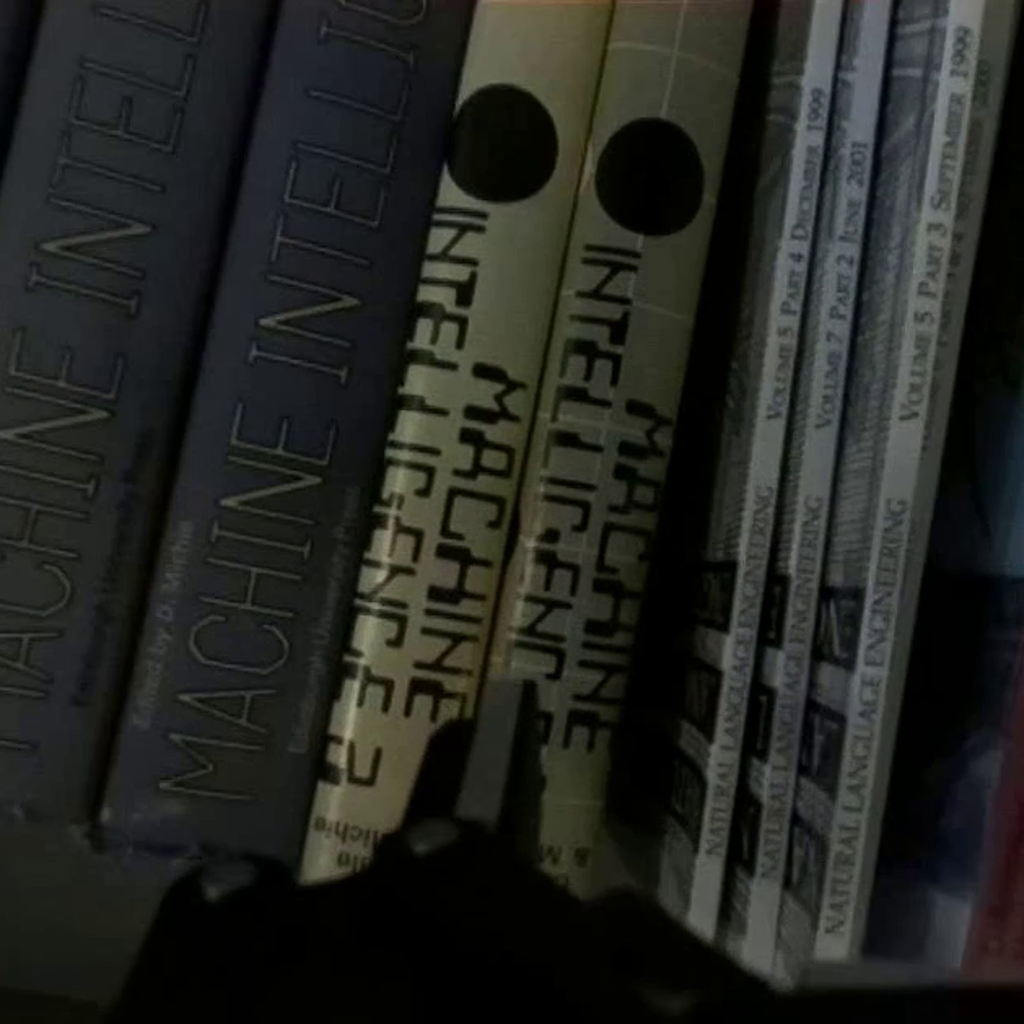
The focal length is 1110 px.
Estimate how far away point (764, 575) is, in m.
0.21
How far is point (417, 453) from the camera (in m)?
0.22
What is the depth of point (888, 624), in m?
0.20
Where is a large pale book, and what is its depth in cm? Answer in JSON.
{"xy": [430, 572], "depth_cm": 22.4}
